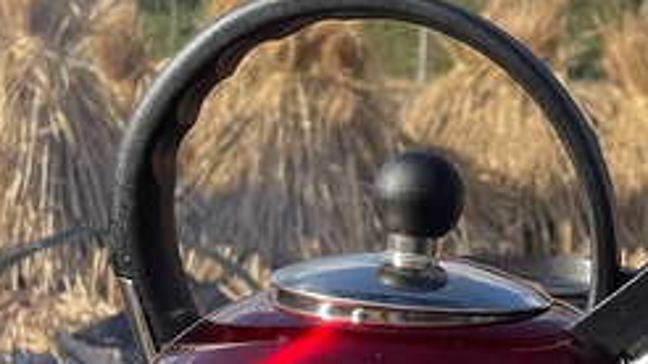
The distance from the camera to the kettle lid near (x=409, y=262) comes out to 0.623 meters.
Along the camera's viewing axis, point (x=486, y=360) is 0.587 meters out.
Between point (x=17, y=64) and point (x=343, y=315), the one closer to the camera is point (x=343, y=315).
